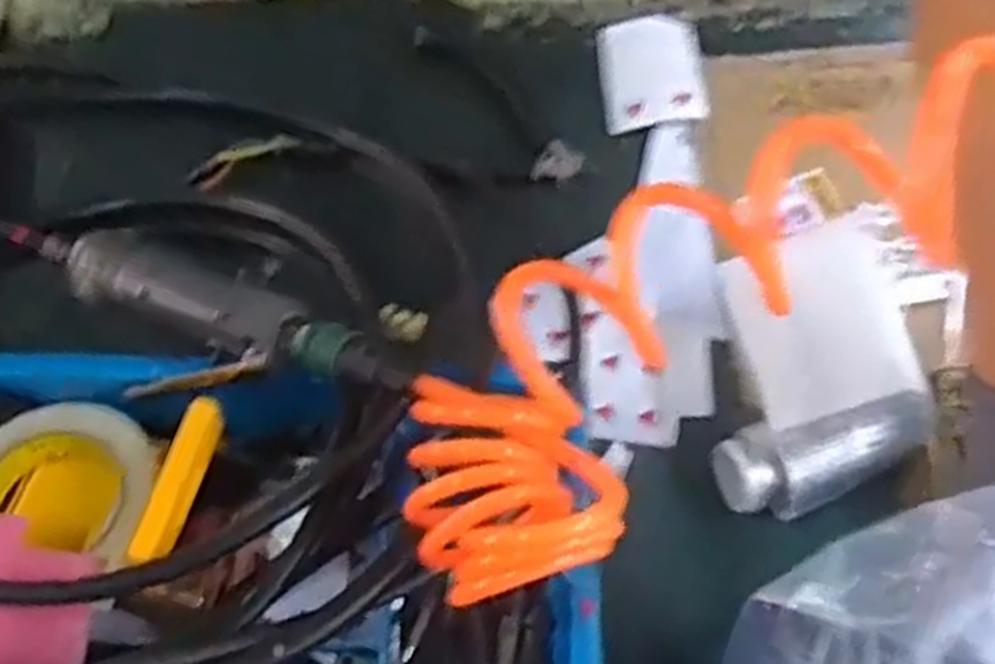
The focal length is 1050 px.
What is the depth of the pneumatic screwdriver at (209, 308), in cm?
52.3
